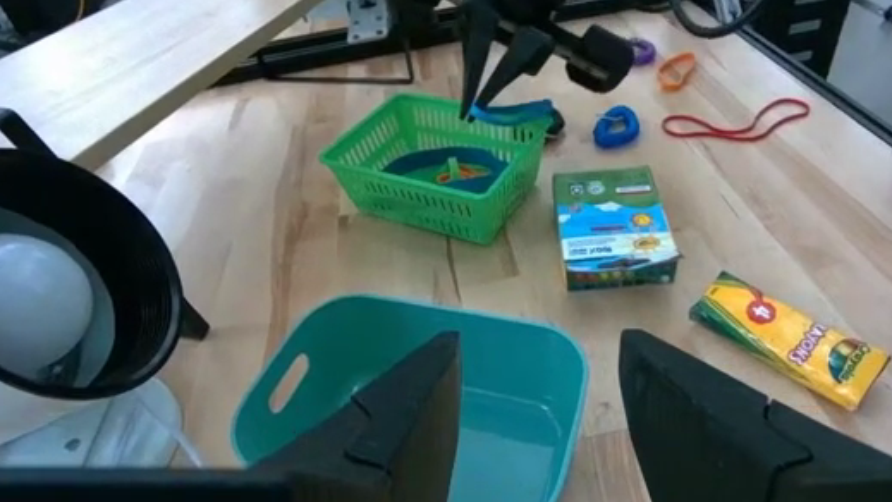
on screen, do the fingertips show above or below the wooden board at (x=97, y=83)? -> below
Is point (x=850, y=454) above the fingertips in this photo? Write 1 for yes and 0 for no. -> 0
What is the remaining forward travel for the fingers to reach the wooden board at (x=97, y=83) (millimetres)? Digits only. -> 274
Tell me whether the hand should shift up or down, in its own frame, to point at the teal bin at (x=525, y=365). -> down
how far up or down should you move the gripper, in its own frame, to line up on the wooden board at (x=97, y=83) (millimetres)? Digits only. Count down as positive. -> -37
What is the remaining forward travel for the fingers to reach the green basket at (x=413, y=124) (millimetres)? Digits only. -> 407
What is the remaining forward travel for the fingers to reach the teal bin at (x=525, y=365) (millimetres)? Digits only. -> 155
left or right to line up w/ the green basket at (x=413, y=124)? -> left
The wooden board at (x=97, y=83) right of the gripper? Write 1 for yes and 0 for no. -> 0
